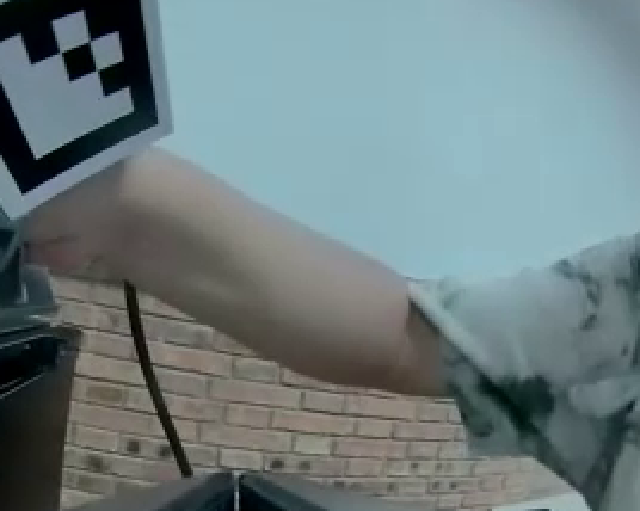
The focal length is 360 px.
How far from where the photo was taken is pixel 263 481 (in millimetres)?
91

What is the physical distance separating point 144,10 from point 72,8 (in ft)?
0.068

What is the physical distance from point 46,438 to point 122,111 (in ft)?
0.981

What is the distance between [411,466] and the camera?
0.993 m

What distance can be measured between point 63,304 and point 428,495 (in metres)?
1.192

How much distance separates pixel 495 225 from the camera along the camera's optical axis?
96.6cm

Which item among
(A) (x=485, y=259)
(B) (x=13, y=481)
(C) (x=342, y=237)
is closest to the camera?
(B) (x=13, y=481)

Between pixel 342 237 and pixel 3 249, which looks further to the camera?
pixel 342 237

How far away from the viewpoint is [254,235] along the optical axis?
7.28 inches

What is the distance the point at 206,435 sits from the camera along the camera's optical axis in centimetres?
77.8

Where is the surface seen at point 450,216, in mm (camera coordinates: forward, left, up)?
(904, -322, 99)

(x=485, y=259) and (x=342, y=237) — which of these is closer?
(x=342, y=237)

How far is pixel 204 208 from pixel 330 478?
3.172 feet

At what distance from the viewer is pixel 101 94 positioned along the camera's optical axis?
86 mm

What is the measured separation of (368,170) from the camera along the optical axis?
0.822 m

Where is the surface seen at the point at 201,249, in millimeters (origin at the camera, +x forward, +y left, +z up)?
(170, 57, 4)

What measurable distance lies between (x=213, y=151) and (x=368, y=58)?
0.463 metres

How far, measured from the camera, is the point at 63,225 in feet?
0.403

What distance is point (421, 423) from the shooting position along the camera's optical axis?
101.3 centimetres

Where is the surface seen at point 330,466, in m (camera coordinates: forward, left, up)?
(0.895, -0.049, -0.570)

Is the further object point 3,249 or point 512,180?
point 512,180

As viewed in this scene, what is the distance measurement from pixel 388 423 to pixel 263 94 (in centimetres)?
90.4

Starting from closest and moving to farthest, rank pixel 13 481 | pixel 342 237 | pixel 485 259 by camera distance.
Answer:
pixel 13 481 → pixel 342 237 → pixel 485 259
